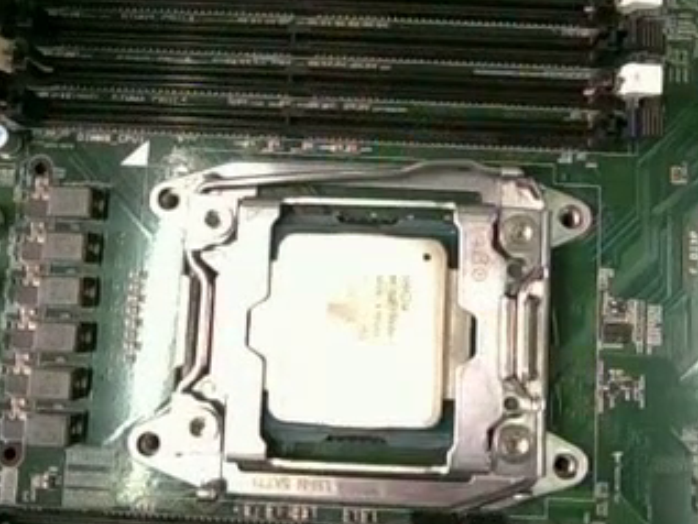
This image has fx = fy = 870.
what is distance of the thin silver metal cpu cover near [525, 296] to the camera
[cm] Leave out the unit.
19.5
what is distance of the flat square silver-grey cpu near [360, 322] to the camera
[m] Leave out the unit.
0.195
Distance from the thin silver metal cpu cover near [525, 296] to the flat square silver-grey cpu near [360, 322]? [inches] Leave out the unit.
1.5
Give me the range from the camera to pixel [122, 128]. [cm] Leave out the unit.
21.0
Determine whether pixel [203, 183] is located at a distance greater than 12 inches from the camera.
No.
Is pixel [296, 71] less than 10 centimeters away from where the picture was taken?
No.
